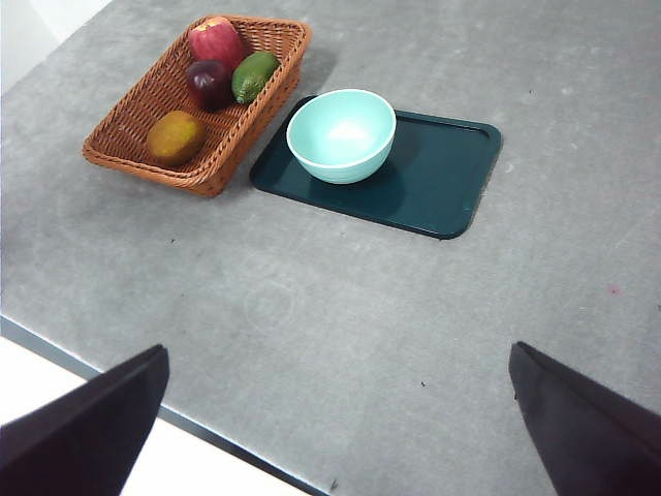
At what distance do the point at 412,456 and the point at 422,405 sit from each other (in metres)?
0.040

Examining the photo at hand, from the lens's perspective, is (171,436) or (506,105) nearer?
(171,436)

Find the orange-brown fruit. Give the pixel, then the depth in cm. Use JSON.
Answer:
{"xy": [176, 136], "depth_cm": 54.7}

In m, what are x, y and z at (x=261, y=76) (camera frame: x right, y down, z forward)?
(-0.097, -0.214, 0.589)

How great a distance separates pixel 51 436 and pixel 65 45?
95.4cm

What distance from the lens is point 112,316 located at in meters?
0.492

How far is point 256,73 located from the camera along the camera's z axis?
58.7 centimetres

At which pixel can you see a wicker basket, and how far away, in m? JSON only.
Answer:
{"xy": [241, 124], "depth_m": 0.539}

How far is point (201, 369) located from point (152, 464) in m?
0.087

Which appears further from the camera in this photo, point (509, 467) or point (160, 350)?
point (509, 467)

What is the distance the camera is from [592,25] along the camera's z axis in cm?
61.3

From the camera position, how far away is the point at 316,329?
44.2 centimetres

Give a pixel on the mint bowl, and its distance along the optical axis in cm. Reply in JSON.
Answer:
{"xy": [343, 134], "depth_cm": 54.9}

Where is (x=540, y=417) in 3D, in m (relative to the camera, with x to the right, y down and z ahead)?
(0.045, 0.039, 0.106)

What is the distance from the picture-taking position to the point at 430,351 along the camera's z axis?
0.411m

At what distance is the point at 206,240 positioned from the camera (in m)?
0.527

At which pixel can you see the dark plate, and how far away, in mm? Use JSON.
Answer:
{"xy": [438, 178], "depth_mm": 514}

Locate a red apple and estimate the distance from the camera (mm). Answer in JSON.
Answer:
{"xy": [215, 42], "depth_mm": 620}

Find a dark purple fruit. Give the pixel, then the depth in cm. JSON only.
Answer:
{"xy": [209, 80], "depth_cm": 59.4}

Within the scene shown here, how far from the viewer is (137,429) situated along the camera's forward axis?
4.22 inches

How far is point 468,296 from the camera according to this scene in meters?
0.434

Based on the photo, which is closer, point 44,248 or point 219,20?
point 44,248

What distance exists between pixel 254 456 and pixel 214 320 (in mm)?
137
